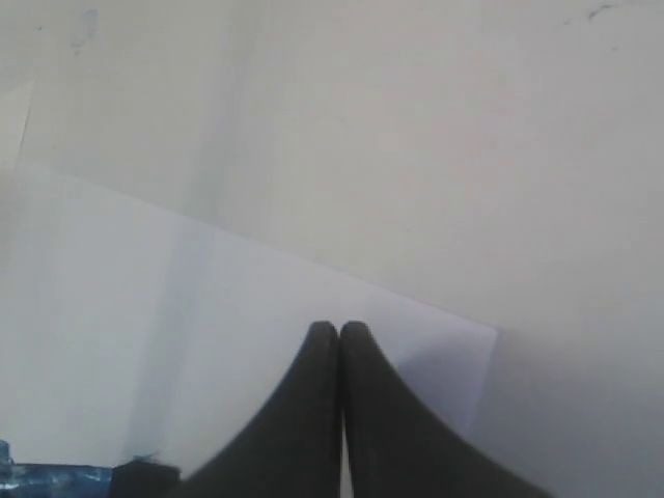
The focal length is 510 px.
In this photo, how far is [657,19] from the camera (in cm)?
12.1

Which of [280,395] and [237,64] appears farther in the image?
[237,64]

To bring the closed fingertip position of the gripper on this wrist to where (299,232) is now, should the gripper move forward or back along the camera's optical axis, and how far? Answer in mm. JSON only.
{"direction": "forward", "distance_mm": 26}

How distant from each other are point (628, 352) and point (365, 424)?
0.209 feet

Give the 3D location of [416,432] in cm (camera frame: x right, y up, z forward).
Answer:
(1.2, -2.9, 7.2)

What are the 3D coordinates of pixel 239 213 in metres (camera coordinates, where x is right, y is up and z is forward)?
(-0.028, 0.004, 0.156)

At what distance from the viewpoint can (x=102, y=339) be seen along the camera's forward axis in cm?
16.5

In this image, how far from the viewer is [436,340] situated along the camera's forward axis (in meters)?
0.122

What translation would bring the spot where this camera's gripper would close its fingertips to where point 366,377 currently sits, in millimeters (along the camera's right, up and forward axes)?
(5, 7, -31)

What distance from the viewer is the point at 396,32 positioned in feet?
0.492

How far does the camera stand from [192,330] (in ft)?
0.499

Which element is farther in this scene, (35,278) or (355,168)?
(35,278)

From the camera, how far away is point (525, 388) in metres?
0.112

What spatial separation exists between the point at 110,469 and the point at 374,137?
0.125 metres

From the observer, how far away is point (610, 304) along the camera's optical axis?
0.109 meters

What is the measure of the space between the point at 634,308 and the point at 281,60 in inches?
4.75

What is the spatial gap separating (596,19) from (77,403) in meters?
0.184

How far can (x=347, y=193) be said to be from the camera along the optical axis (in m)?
0.143

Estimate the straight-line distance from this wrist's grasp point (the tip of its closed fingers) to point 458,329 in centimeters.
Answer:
3.0

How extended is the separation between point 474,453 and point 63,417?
5.71 inches

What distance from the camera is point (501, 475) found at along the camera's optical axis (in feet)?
0.198

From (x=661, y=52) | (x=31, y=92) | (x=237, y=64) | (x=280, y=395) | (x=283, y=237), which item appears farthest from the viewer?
(x=31, y=92)

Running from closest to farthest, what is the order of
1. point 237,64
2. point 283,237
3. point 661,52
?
point 661,52 → point 283,237 → point 237,64

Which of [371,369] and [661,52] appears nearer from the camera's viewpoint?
[371,369]

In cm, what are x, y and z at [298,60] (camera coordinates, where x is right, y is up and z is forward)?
(-1.0, 5.2, 16.3)

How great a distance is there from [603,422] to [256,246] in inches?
3.78

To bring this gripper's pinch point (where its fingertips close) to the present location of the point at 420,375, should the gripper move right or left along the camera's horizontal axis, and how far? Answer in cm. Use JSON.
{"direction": "right", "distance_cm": 2.0}
